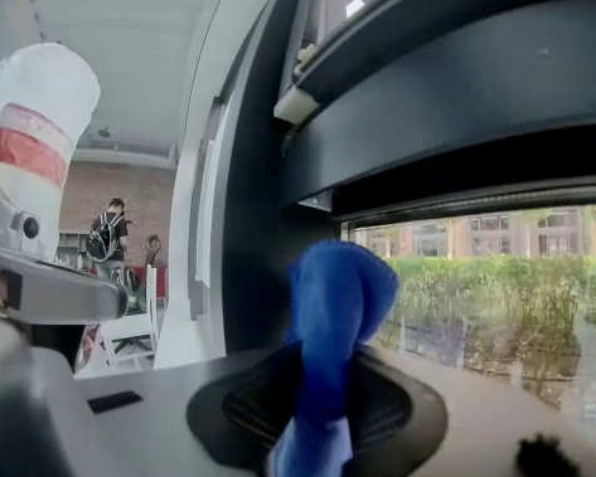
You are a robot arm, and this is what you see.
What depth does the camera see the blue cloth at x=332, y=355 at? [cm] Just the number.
7.5
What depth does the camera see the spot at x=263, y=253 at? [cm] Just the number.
14.6
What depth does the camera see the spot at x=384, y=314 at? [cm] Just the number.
9.1
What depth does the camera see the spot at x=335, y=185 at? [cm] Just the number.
10.5
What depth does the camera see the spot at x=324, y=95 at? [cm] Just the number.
11.5
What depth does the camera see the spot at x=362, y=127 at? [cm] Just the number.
8.8
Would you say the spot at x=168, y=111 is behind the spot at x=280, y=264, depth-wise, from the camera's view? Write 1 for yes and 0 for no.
1
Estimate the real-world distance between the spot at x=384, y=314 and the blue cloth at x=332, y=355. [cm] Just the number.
3.7
